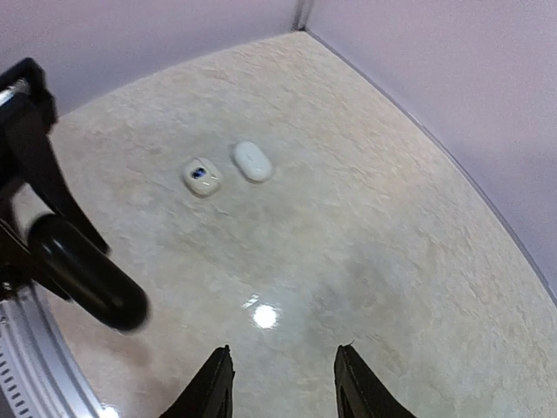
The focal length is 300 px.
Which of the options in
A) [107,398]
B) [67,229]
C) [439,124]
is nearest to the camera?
[67,229]

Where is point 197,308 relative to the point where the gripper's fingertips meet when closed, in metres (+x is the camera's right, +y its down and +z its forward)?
(-0.097, 0.065, 0.232)

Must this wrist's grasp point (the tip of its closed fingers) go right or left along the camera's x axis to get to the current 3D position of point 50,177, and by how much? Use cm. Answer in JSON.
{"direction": "left", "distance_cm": 10.1}

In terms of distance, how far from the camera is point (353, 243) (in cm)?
40.6

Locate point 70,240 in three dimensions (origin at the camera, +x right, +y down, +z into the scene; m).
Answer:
(-0.083, 0.013, 0.097)

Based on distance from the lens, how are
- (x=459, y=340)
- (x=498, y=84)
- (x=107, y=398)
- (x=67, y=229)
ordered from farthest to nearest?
(x=498, y=84) → (x=459, y=340) → (x=107, y=398) → (x=67, y=229)

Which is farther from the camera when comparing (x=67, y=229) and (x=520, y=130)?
(x=520, y=130)

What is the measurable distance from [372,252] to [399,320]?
10.4 centimetres

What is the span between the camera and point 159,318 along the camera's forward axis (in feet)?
1.02

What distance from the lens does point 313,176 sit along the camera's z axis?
0.44 metres

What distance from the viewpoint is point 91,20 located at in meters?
0.35

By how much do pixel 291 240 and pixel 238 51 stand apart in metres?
0.42

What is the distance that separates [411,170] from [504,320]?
1.069ft

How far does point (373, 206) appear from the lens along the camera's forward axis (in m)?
0.44

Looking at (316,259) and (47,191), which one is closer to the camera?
(47,191)

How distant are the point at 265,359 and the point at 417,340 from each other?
21.2 cm

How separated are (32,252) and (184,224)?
0.28 m

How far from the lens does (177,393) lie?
0.899 ft

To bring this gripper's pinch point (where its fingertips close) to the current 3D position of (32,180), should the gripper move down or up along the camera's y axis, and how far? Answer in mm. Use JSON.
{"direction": "up", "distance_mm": 64}

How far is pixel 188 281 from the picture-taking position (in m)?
0.34

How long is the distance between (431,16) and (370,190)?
366 millimetres

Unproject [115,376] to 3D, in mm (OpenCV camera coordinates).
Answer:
(-188, 192, 265)

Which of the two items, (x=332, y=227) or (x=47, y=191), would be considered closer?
(x=47, y=191)

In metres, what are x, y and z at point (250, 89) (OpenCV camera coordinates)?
(-0.054, -0.215, 0.510)

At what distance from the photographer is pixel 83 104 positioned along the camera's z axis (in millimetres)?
458

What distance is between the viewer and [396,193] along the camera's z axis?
46.4cm

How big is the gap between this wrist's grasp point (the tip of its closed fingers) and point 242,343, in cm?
25.0
